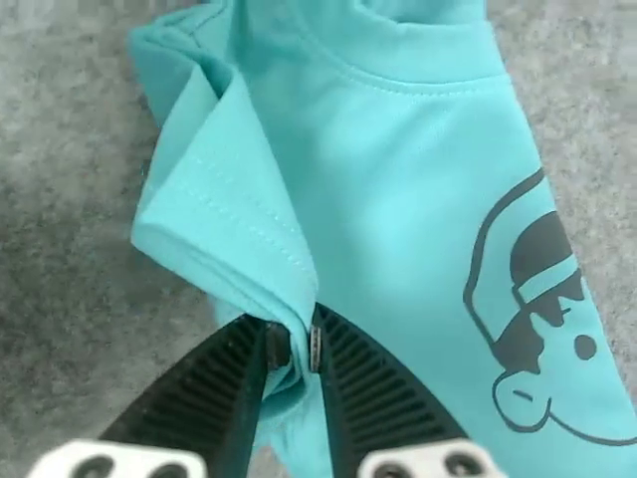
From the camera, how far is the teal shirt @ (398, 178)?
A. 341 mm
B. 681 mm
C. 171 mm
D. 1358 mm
C

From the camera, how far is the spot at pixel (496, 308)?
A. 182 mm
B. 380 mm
A

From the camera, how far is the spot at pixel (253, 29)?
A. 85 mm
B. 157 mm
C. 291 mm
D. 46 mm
B

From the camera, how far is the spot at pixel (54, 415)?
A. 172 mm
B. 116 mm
A

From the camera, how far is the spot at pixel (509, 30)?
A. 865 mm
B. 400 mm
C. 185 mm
C

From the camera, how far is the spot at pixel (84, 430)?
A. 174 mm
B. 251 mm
A

